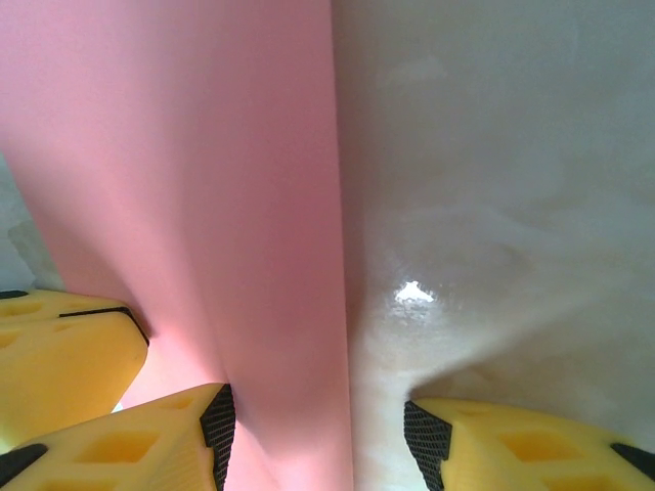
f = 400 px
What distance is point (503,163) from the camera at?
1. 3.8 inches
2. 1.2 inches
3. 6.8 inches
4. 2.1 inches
4.
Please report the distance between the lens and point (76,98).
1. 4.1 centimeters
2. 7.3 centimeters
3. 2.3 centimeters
2.
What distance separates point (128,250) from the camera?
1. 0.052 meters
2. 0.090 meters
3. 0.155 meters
2.
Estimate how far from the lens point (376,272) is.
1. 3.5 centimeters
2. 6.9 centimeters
2.
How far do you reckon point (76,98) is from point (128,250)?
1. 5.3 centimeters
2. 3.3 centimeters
2.
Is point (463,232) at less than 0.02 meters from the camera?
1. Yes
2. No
2.
